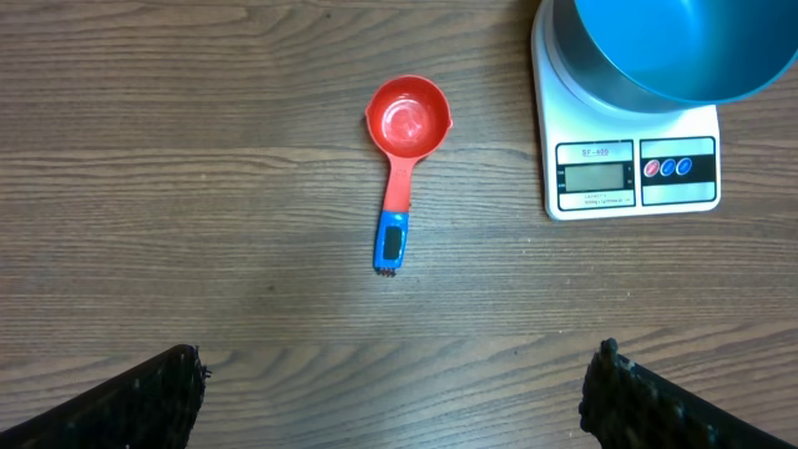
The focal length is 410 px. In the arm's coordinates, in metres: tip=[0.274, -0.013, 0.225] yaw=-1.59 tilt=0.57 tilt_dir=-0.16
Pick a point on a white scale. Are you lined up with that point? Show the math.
White scale: pixel (630, 161)
Spot straight below the gripper: (373, 298)
Error right in the image: about 0.210 m
Error up in the image: about 0.113 m
Image right, in the arm's axes = (cos(yaw), sin(yaw)) = (cos(-1.59), sin(-1.59)) = (-0.019, -1.000)
Image up, in the arm's axes = (-sin(yaw), cos(yaw)) = (1.000, -0.019)
Move = error right * image right + error up * image up = 0.210 * (-0.019, -1.000) + 0.113 * (1.000, -0.019) = (0.109, -0.212) m
Goal = tip + move = (0.274, -0.013) + (0.109, -0.212) = (0.383, -0.225) m
Length of the move = sqrt(0.109^2 + (-0.212)^2) = 0.238 m
Lined up (within 0.02 m)? 0.238 >= 0.02, so no
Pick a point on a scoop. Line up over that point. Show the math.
Scoop: pixel (408, 114)
Spot straight below the gripper: (373, 298)
Error right in the image: about 0.025 m
Error up in the image: about 0.149 m
Image right, in the arm's axes = (cos(yaw), sin(yaw)) = (cos(-1.59), sin(-1.59)) = (-0.019, -1.000)
Image up, in the arm's axes = (-sin(yaw), cos(yaw)) = (1.000, -0.019)
Move = error right * image right + error up * image up = 0.025 * (-0.019, -1.000) + 0.149 * (1.000, -0.019) = (0.149, -0.028) m
Goal = tip + move = (0.274, -0.013) + (0.149, -0.028) = (0.423, -0.041) m
Length of the move = sqrt(0.149^2 + (-0.028)^2) = 0.152 m
Already lined up (within 0.02 m)? 0.152 >= 0.02, so no
